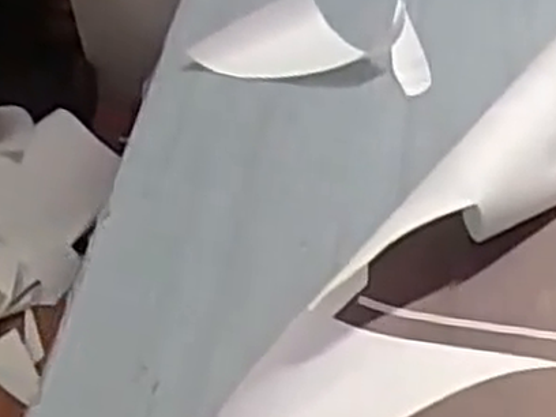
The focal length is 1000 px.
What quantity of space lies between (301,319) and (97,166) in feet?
3.594

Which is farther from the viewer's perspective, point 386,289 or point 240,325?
point 240,325

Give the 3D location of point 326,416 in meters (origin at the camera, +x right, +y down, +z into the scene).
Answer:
(0.038, 0.163, 0.792)

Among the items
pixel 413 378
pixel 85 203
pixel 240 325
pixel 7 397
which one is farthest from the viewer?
pixel 85 203

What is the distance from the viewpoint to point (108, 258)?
98.6cm

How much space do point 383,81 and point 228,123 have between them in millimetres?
171

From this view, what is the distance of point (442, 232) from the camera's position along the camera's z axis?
2.768ft

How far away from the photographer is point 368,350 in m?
0.835

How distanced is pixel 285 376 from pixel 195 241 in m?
0.216

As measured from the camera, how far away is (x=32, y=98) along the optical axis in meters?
1.992

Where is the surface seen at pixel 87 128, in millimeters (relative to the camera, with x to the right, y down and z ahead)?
(-360, -152, 1900)

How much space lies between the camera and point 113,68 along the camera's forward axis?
1947 millimetres

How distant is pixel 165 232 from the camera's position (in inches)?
38.66

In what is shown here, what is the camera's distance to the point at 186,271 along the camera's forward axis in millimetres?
970

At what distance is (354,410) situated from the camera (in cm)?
79.7

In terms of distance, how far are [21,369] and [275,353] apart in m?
0.960

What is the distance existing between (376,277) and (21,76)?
1.322 meters

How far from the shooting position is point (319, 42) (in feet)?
3.499

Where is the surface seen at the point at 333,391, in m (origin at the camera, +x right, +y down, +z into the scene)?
(0.044, 0.146, 0.804)

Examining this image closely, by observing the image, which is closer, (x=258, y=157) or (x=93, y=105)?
(x=258, y=157)

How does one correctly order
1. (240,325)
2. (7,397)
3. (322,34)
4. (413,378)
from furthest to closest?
(7,397) → (322,34) → (240,325) → (413,378)

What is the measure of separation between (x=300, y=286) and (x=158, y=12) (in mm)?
961

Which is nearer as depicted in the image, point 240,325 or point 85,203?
point 240,325
